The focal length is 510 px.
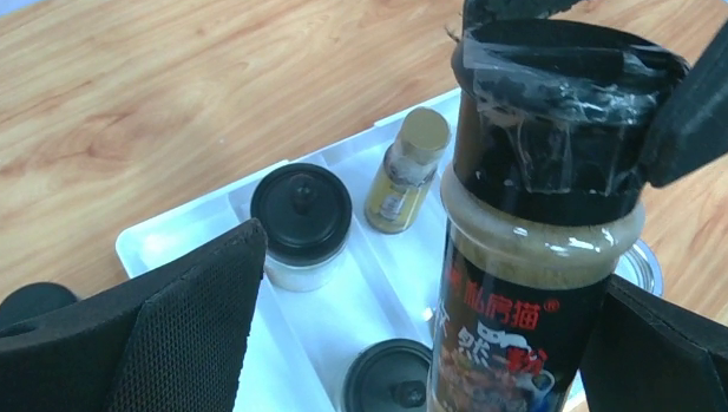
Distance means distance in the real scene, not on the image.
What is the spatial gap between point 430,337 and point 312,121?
0.705 feet

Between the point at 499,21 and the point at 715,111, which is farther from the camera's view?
the point at 499,21

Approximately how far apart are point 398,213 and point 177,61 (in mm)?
250

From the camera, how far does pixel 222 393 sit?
12.2cm

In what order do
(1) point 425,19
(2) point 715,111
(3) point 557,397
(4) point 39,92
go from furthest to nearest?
1. (1) point 425,19
2. (4) point 39,92
3. (3) point 557,397
4. (2) point 715,111

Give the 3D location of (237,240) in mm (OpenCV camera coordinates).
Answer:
(-32, 9, 134)

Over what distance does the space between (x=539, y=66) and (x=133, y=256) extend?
0.377 metres

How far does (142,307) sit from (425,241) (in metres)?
0.358

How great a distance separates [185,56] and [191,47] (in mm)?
10

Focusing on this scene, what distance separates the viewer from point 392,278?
42.2 cm

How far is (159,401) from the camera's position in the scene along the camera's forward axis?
3.67 inches

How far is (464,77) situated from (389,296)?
0.346 meters

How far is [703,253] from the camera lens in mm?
463

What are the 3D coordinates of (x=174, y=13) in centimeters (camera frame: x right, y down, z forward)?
(-17.5, -17.8, 48.6)

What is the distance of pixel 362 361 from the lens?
11.48 inches

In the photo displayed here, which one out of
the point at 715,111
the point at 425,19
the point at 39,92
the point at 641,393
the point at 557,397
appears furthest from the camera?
the point at 425,19

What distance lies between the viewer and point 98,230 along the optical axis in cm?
41.4

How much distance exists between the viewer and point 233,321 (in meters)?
0.128

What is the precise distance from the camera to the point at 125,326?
8.4 centimetres

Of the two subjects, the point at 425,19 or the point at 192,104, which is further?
the point at 425,19

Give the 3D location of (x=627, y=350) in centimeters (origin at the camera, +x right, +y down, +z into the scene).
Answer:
(5.4, 2.9, 9.9)

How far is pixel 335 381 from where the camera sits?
1.290 ft

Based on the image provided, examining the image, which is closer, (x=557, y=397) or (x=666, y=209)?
(x=557, y=397)
